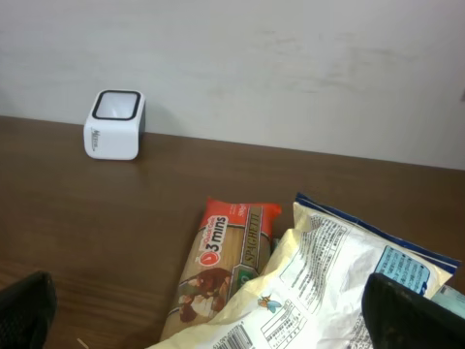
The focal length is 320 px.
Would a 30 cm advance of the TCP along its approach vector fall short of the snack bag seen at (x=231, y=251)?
No.
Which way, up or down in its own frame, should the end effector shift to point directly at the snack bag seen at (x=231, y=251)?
It's down.
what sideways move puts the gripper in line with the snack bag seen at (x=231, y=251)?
2.2 cm right or so.
